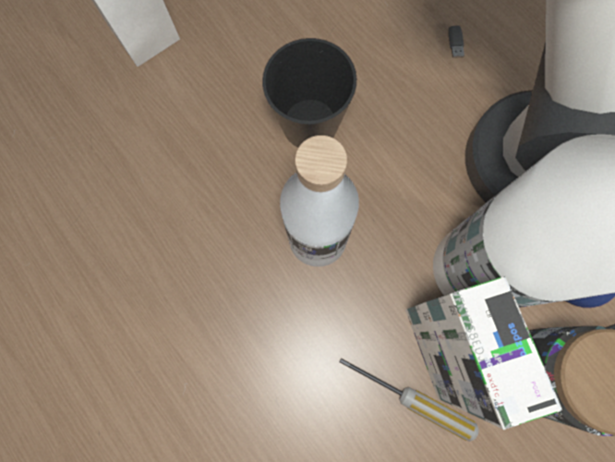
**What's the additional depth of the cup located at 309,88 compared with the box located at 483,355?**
Around 20.0 centimeters, I think.

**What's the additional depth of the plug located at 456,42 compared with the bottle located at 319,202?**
Around 22.5 centimeters, I think.

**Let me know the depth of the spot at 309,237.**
Around 37.8 centimeters.

